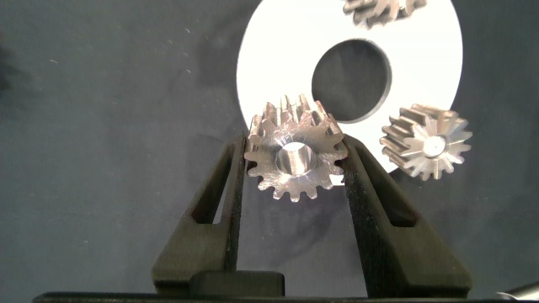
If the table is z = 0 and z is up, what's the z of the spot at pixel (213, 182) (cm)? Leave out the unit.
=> 8.7
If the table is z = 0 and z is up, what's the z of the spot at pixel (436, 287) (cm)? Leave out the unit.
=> 13.1
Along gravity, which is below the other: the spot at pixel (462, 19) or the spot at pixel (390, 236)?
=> spot at pixel (462, 19)
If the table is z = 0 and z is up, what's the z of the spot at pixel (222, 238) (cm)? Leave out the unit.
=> 11.4
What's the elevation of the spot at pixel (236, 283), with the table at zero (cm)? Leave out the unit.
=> 12.7
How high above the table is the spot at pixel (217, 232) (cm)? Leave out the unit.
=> 11.1
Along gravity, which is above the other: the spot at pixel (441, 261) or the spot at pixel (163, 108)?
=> spot at pixel (441, 261)
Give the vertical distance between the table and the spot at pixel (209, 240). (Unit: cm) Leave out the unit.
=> 11.4
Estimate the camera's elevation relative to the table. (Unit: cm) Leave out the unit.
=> 17.4
